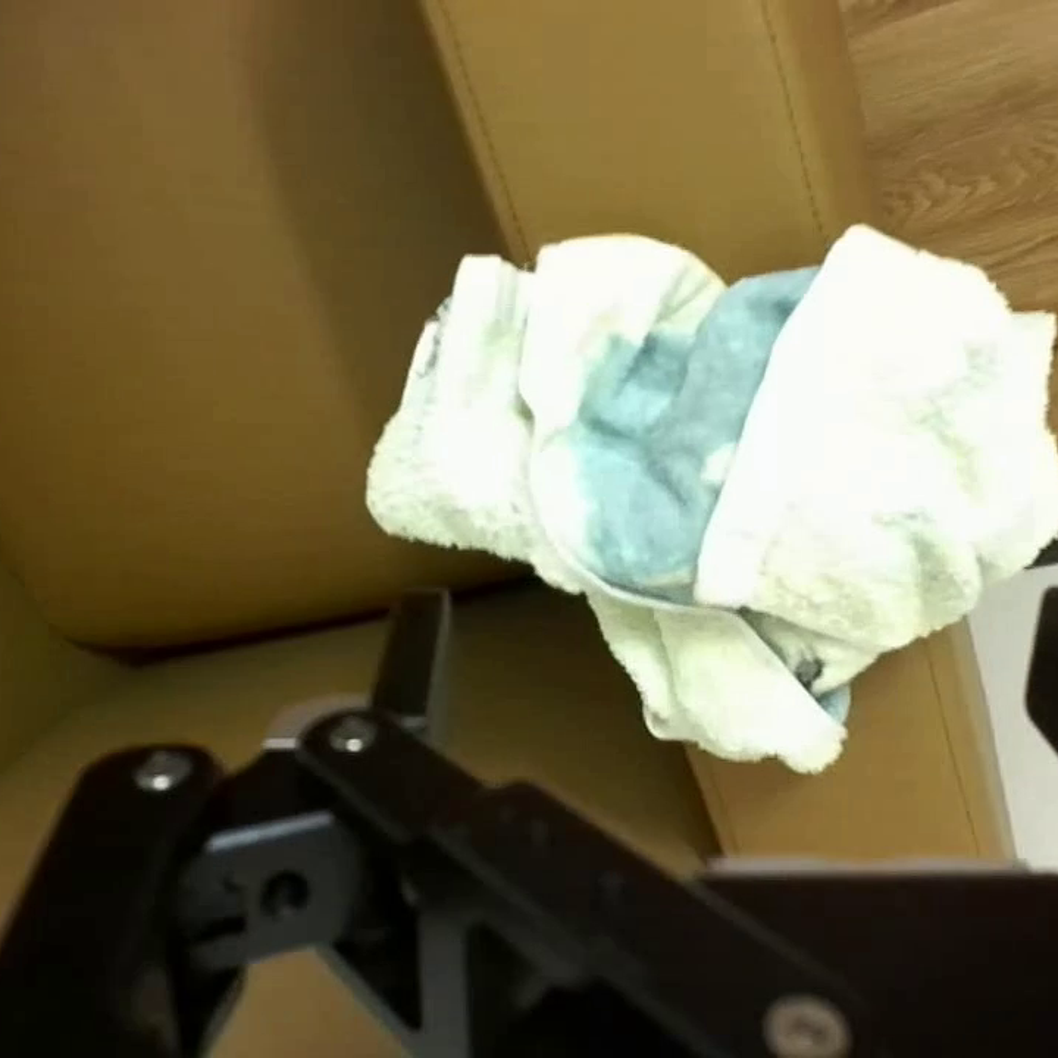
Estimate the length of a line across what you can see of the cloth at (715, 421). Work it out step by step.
True size ~ 18.0 cm
Endpoints: (505, 262), (966, 611)
Apparent size = sqrt((966 - 505)**2 + (611 - 262)**2) = 578 px
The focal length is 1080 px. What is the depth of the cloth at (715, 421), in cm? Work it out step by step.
Distance = focal length * true size / apparent size = 1080 * 18.0 / 578 = 33.6 cm
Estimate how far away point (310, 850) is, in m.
0.11
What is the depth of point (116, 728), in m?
0.79
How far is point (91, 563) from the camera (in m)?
0.79
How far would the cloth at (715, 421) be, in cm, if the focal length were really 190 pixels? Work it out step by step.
Distance = focal length * true size / apparent size = 190 * 18.0 / 578 = 5.9 cm
